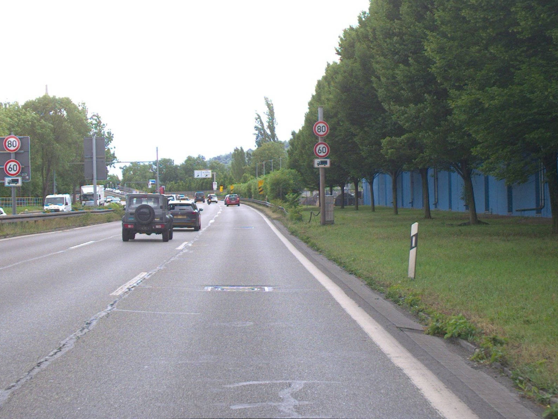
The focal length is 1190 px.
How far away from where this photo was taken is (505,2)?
79.4 ft

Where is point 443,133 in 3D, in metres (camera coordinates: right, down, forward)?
(5.34, -2.46, 38.93)

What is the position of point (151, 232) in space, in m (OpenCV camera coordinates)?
(-4.41, 0.77, 41.23)

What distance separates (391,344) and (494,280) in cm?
751

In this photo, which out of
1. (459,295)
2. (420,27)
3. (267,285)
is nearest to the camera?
(459,295)

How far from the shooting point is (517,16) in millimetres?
25990

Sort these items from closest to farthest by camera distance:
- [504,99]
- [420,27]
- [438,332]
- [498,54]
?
[438,332], [504,99], [498,54], [420,27]

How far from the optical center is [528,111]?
24.7m

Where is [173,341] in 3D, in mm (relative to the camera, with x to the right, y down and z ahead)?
(-1120, 1386, 12647)

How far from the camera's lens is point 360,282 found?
72.9ft

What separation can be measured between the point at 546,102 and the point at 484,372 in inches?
496

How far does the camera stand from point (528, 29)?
23.5 m

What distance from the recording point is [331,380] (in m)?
10.1

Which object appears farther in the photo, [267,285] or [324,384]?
[267,285]

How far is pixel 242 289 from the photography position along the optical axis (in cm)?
2056

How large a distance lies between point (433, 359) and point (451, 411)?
2841 millimetres

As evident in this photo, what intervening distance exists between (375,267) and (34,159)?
31.3 metres

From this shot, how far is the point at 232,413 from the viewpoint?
8.41 metres

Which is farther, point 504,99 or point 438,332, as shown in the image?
point 504,99

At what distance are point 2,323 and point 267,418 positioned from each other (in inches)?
267

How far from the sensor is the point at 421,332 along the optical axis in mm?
14205

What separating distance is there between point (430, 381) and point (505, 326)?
156 inches
